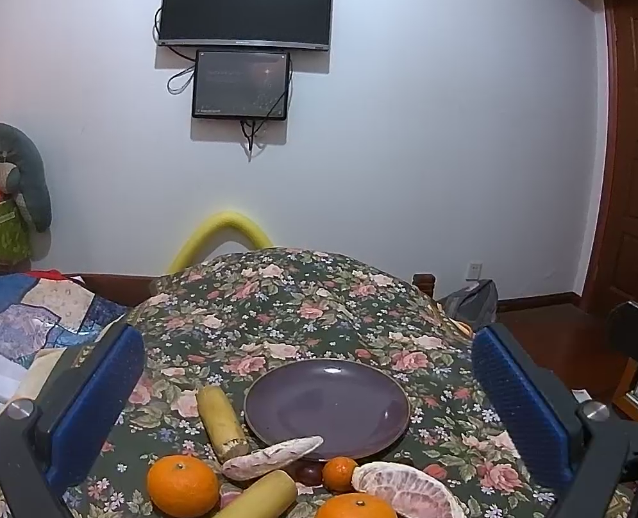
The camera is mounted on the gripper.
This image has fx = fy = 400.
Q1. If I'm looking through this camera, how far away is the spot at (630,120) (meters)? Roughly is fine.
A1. 1.59

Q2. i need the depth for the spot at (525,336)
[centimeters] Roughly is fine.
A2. 189

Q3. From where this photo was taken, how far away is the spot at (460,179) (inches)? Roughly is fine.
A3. 72

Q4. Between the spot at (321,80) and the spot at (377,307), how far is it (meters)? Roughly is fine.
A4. 1.18

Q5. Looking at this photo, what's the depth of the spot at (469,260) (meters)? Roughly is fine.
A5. 1.98

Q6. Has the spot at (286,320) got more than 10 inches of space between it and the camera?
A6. yep

